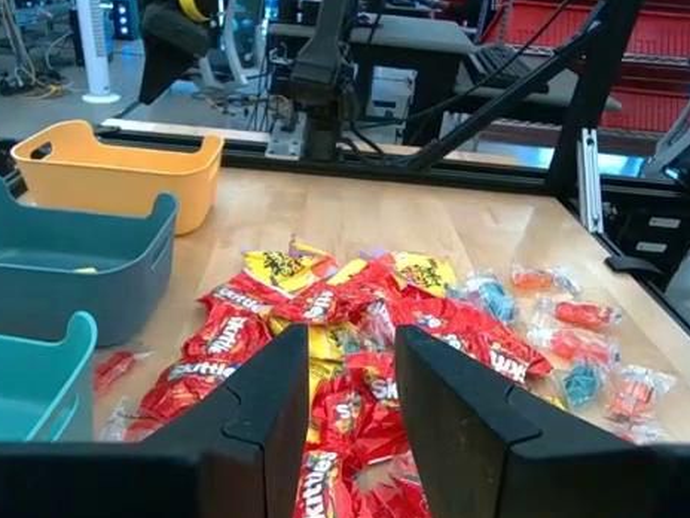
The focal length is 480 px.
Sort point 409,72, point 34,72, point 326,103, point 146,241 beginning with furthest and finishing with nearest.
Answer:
1. point 34,72
2. point 409,72
3. point 326,103
4. point 146,241

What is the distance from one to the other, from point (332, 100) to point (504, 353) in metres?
0.44

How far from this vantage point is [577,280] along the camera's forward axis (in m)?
0.54

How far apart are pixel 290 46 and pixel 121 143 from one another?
534 mm

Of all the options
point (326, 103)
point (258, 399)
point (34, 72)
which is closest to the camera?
point (258, 399)

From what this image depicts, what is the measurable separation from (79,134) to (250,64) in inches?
104.94

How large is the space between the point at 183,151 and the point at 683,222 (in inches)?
30.46

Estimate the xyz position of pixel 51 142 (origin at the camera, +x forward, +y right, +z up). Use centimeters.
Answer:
(53.7, -34.1, 13.6)

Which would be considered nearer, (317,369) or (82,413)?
(82,413)

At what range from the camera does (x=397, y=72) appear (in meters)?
1.14

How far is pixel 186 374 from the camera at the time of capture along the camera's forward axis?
0.32 m

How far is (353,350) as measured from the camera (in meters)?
0.37

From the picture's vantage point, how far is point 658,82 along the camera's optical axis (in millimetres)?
2537

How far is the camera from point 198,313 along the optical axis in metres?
0.41

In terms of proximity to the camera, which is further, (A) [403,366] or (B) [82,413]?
(B) [82,413]

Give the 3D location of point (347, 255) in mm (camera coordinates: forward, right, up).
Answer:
(529, 2, 4)

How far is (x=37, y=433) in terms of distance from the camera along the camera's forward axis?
21.2cm

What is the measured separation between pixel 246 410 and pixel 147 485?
31 mm

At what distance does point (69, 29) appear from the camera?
4420 mm

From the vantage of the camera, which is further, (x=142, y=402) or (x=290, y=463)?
(x=142, y=402)

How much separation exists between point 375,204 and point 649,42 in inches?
103.35

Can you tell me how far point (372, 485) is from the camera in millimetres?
292

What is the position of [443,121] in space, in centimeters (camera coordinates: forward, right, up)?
(107.4, 21.6, 30.2)
